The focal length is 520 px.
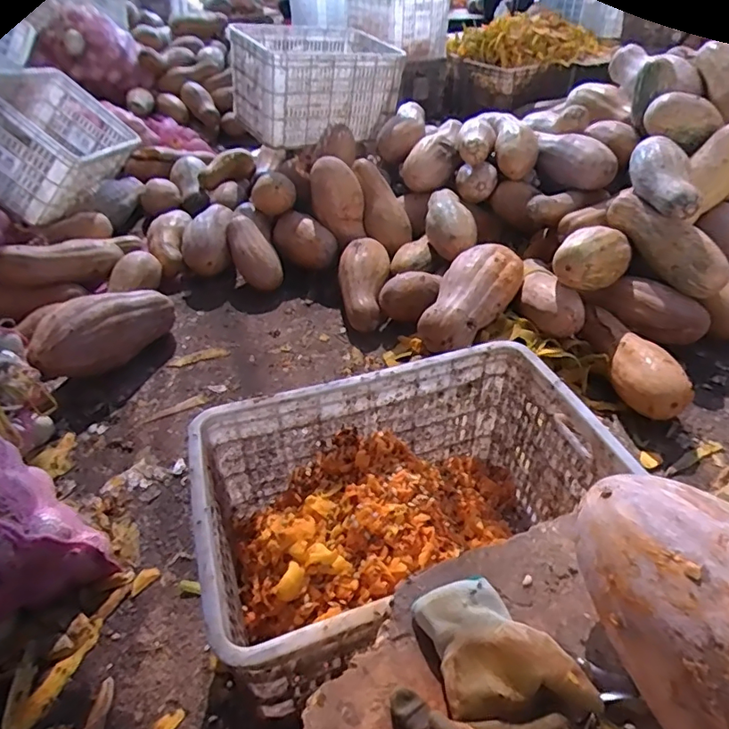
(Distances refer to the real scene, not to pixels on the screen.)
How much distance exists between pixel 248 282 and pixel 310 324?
229mm

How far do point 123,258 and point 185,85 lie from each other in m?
1.25

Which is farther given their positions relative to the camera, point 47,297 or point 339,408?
point 47,297

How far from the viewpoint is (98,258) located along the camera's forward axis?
4.252 feet

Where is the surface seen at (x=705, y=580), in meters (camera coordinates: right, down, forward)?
(0.228, 0.145, 0.346)

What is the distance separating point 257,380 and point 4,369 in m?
0.47

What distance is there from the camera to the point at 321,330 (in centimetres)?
129.3

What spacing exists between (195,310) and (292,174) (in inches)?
19.37

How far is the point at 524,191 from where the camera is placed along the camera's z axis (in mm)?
1482

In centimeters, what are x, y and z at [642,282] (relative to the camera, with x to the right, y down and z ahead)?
(65.5, -19.2, 121.7)

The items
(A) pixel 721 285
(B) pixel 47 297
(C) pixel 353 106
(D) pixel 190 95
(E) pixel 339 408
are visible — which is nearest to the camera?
(E) pixel 339 408

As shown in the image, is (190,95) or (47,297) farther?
(190,95)

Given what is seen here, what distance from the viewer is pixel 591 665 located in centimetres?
44.6

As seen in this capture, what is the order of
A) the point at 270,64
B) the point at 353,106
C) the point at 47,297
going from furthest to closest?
the point at 353,106 > the point at 270,64 > the point at 47,297

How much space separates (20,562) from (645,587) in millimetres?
777

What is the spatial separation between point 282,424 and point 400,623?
0.35m

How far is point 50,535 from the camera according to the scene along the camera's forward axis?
0.75 metres

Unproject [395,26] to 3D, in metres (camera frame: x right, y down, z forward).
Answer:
(0.135, -1.490, 2.279)

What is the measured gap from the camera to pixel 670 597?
13.93 inches

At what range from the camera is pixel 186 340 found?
4.088 ft

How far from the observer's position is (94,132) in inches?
67.47

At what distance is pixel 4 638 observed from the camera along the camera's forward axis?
0.73 m

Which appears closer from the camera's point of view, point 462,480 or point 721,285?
point 462,480
